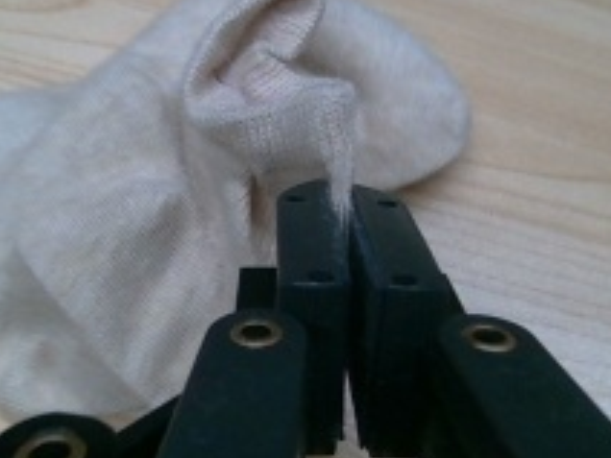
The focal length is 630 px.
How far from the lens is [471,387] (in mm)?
65

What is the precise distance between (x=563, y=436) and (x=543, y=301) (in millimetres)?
94

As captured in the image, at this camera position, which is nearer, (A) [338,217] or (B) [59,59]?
(A) [338,217]

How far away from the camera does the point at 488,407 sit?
0.062 m

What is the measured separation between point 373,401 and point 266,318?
0.73 inches

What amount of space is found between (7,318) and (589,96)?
0.157 meters

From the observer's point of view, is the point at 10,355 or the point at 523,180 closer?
the point at 10,355

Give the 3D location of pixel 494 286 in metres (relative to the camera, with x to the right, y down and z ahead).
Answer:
(0.044, 0.013, 0.148)

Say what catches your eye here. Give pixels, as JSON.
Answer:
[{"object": "beige sock", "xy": [151, 217]}]

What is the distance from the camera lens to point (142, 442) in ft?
0.214

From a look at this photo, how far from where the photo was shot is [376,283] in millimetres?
79

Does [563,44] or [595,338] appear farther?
[563,44]

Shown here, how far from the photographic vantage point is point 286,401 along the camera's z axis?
62 millimetres

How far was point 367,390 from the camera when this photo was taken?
0.081m

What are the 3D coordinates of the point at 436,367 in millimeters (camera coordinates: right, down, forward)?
(15, 16, 74)

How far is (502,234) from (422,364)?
85 millimetres

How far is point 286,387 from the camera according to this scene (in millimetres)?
64

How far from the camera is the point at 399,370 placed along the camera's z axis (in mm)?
79
